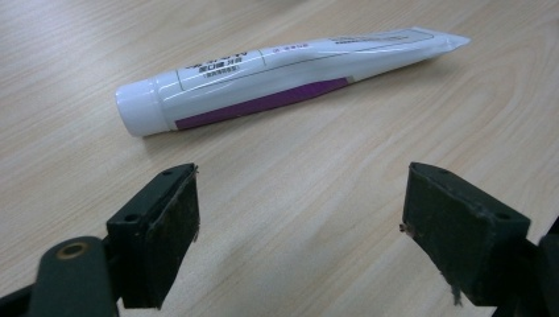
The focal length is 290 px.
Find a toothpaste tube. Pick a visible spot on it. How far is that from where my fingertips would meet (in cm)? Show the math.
Where the fingertips would meet: at (304, 177), depth ≈ 11.4 cm
Toothpaste tube: at (277, 82), depth ≈ 15.4 cm
Ahead = object depth - fingertip depth = 15.4 - 11.4 = 4.0 cm
Right of the fingertips ≈ -1.1 cm
Down from the fingertips ≈ -4.8 cm
Straight-line distance = sqrt(ahead^2 + right^2 + down^2) = sqrt(4.0^2 + (-1.1)^2 + (-4.8)^2) = 6.3 cm
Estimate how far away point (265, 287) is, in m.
0.118
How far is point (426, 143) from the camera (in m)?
0.156
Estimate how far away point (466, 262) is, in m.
0.068
